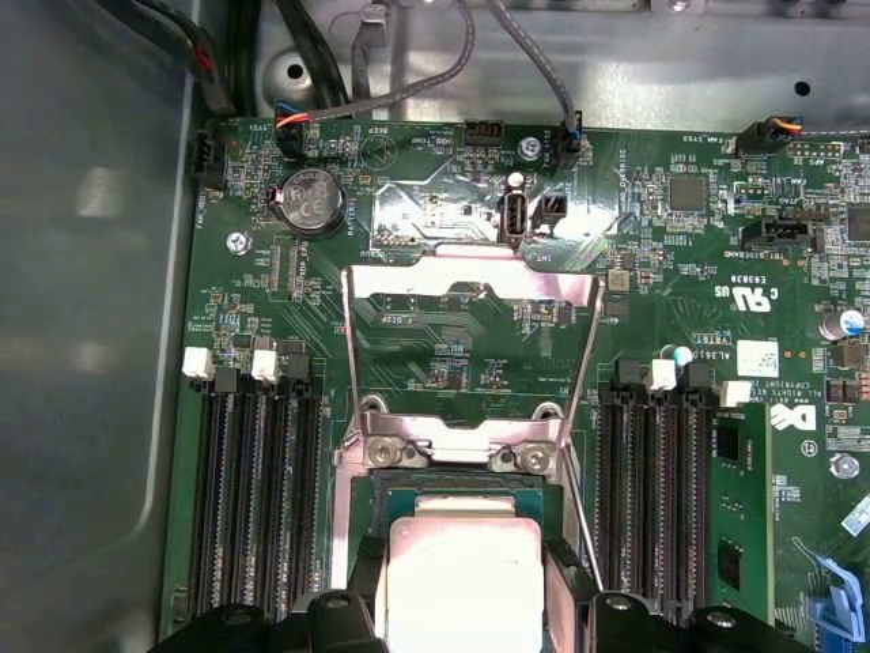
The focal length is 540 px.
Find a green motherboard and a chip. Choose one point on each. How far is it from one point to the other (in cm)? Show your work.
Green motherboard: at (721, 252), depth ≈ 17.4 cm
Chip: at (687, 189), depth ≈ 17.6 cm
Difference in the image plane ≈ 2.3 cm
Depth difference = 17.6 − 17.4 = 0.2 cm
Total distance = √(difference in the image plane² + depth difference²) = √(2.3² + 0.2²) = 2.3 cm
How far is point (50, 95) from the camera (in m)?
0.117
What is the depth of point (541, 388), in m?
0.170
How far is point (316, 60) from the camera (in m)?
0.195
